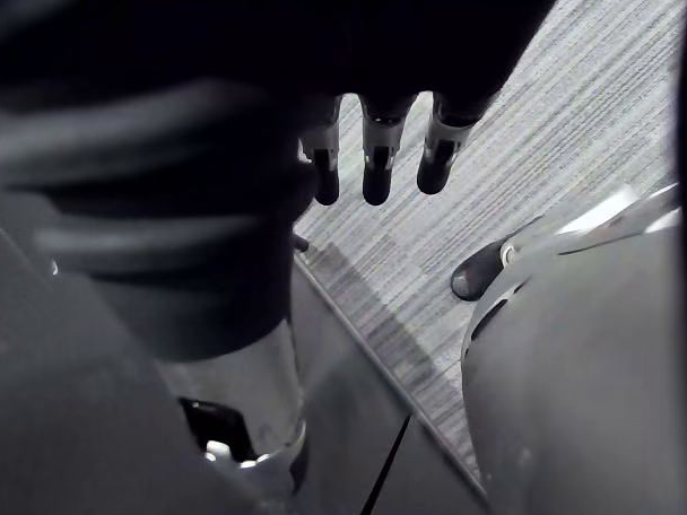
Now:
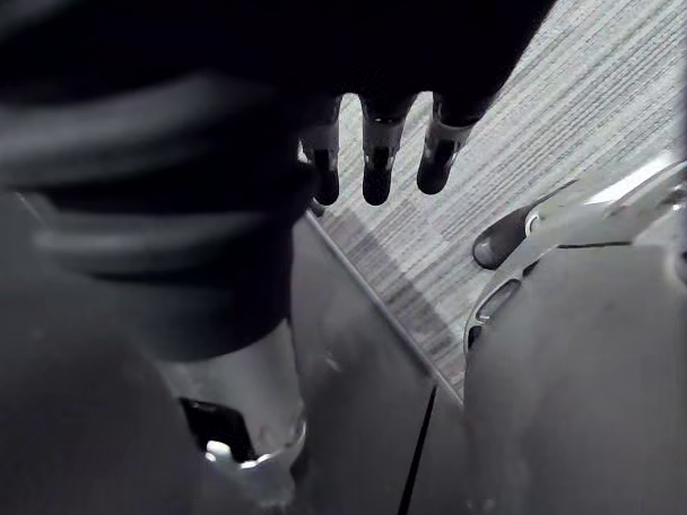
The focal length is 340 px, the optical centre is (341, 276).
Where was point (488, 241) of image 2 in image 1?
[464, 274]
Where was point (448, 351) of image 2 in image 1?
[429, 383]
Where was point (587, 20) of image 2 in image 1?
[544, 75]
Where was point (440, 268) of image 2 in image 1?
[420, 300]
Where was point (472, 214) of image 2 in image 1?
[449, 248]
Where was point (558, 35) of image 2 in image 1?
[519, 88]
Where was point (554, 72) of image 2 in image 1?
[517, 120]
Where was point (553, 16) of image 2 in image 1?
[514, 71]
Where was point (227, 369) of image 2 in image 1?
on the gripper
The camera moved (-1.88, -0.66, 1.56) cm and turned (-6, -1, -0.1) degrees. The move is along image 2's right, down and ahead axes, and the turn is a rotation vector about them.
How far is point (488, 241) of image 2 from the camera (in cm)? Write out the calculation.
Match in image 1: (464, 274)
Lens distortion: small
With the camera's turn undone = (464, 274) rotated by (6, 1, 0.1) degrees = (472, 238)
Shift in x = 472 - 488 = -16 px
Pixels from centre = 472 - 341 = 131 px
Depth = (focal length × move right - pixels from centre × move ahead) / shift = (340 × (-1.88) - 131 × 1.56) / (-16) = (-639.2 - 204.36) / (-16) = -843.56 / (-16) = 52.7 cm
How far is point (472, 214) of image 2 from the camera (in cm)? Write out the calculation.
Match in image 1: (449, 248)
Lens distortion: small
With the camera's turn undone = (449, 248) rotated by (6, 1, 0.1) degrees = (457, 212)
Shift in x = 457 - 472 = -15 px
Pixels from centre = 457 - 341 = 116 px
Depth = (focal length × move right - pixels from centre × move ahead) / shift = (340 × (-1.88) - 116 × 1.56) / (-15) = (-639.2 - 180.96) / (-15) = -820.16 / (-15) = 54.7 cm
